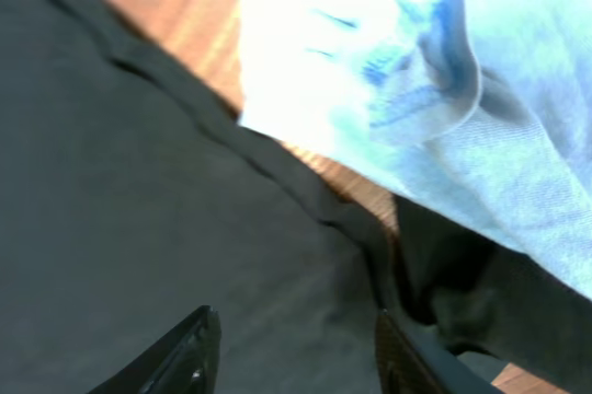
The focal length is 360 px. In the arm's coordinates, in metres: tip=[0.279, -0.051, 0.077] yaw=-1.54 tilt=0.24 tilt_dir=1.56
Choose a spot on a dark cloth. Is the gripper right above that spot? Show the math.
Dark cloth: at (504, 312)
Where the gripper would land: (339, 197)
Offset right in the image: about 0.074 m
Offset up in the image: about -0.032 m
Image right, in the arm's axes = (cos(yaw), sin(yaw)) = (cos(-1.54), sin(-1.54)) = (0.031, -1.000)
Image up, in the arm's axes = (-sin(yaw), cos(yaw)) = (1.000, 0.031)
Move = offset right * image right + offset up * image up = 0.074 * (0.031, -1.000) + (-0.032) * (1.000, 0.031) = (-0.030, -0.075) m
Target = tip + move = (0.279, -0.051) + (-0.030, -0.075) = (0.249, -0.126) m
Distance to move = sqrt((-0.030)^2 + (-0.075)^2) = 0.081 m
Lined up (within 0.02 m)? 0.081 >= 0.02, so no
